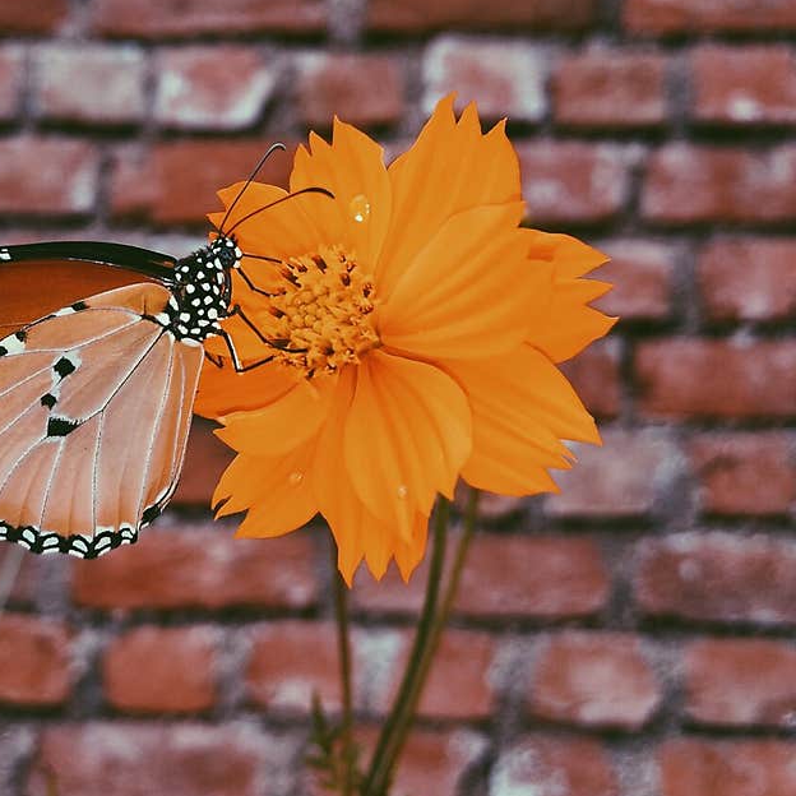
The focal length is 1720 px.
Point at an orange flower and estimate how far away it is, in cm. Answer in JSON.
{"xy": [397, 339], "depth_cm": 14.3}
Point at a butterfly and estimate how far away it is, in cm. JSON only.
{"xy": [10, 375], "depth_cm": 17.1}
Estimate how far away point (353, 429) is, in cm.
13.9
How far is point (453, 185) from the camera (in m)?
0.137
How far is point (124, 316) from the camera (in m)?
0.171
